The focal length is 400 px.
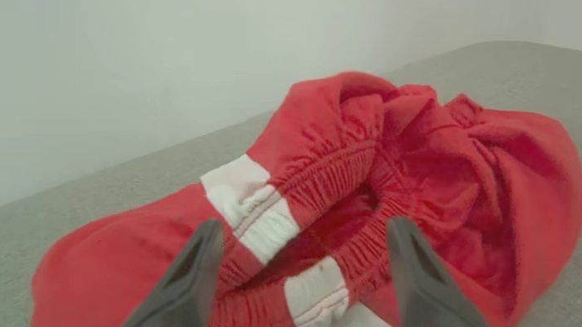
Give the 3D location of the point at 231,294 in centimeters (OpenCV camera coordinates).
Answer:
(-2.2, 4.8, 14.3)

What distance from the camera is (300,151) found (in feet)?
0.501

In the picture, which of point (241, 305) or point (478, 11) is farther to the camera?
point (478, 11)

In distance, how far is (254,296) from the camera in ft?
0.463

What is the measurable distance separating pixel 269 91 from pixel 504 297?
478 mm

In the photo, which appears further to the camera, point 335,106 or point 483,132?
point 483,132

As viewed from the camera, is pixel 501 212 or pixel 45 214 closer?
pixel 501 212

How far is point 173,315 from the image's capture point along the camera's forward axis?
77mm

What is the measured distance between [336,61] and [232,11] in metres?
0.188

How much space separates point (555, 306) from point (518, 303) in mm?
27

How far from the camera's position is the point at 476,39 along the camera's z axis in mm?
824

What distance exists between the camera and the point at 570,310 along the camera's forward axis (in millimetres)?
163

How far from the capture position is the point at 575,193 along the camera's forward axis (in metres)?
0.191

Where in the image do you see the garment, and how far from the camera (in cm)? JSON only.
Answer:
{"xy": [473, 177], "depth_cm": 18.7}

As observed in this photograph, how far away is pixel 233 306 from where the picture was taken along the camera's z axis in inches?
5.52

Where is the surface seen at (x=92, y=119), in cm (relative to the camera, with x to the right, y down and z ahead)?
(-22.8, -5.0, 47.5)

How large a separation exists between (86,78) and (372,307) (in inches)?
16.83

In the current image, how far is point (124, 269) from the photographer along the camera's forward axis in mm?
149
